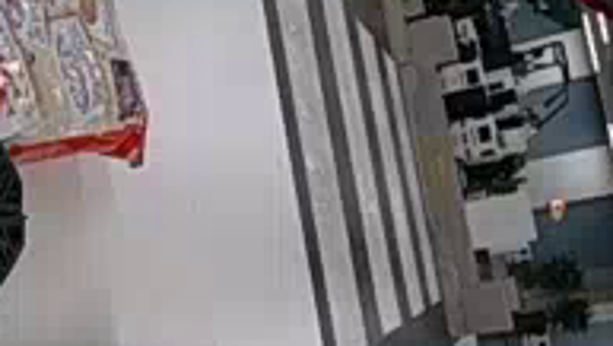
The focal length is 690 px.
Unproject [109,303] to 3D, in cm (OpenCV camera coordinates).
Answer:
(-10.1, 6.6, 34.0)

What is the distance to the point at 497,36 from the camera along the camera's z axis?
394.44 inches

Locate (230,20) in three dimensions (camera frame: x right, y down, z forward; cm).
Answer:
(-6.7, -13.0, 59.3)

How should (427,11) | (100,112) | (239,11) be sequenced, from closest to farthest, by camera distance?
(100,112)
(239,11)
(427,11)

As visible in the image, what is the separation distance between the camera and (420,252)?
5863mm

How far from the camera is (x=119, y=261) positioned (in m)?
0.357

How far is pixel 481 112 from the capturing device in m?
9.222

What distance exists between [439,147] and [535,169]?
8.308m

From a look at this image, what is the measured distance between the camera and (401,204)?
544.7 centimetres

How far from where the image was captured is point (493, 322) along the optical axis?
642.9 cm

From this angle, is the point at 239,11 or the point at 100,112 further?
the point at 239,11

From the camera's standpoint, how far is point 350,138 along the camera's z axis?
4.285 meters

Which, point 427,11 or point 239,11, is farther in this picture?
point 427,11

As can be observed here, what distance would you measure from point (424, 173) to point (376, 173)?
229.3cm

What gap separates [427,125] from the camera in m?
7.297

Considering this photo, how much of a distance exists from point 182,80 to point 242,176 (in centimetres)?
9.6

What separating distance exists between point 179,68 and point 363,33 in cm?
503.2

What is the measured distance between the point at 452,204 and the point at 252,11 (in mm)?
6812

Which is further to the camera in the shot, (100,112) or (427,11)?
(427,11)

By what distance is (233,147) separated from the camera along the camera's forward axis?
536mm

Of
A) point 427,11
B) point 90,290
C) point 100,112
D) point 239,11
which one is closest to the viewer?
point 100,112

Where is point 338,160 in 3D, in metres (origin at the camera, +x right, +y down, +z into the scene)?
(0.163, -0.067, 3.897)

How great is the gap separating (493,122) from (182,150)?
9.168 meters
